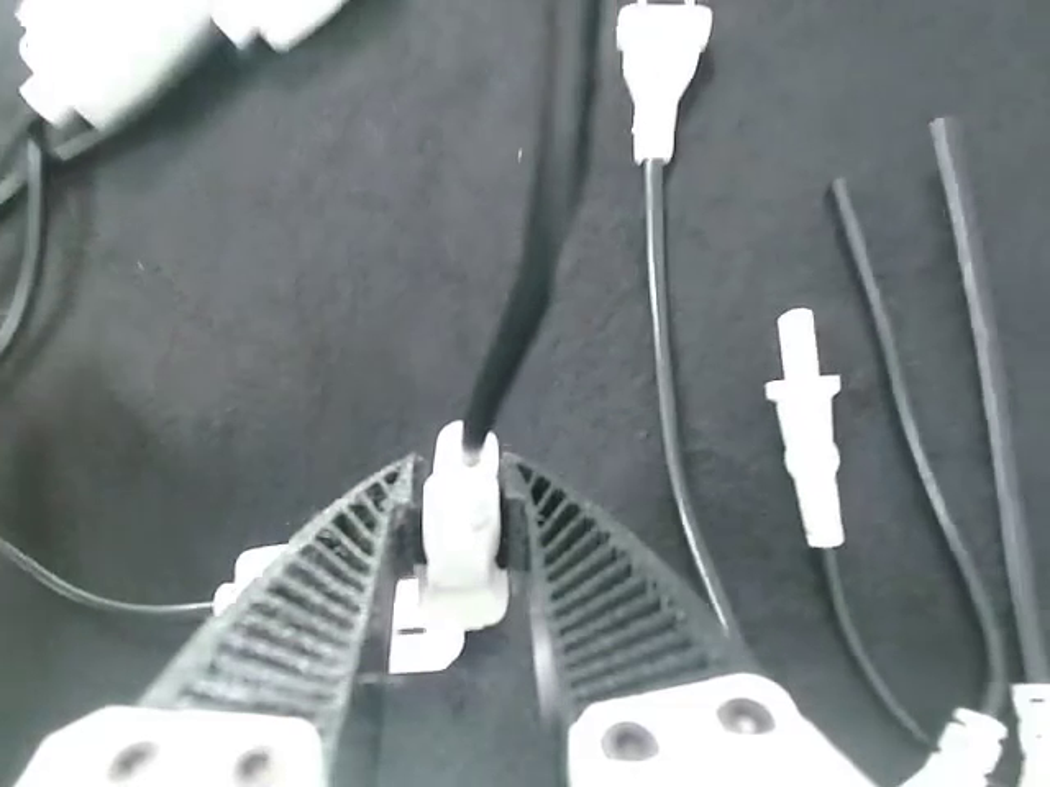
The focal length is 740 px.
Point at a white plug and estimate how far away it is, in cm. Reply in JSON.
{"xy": [804, 394], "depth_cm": 17.3}
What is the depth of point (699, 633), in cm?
8.9
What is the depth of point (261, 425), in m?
0.195
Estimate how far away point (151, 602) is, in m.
0.188
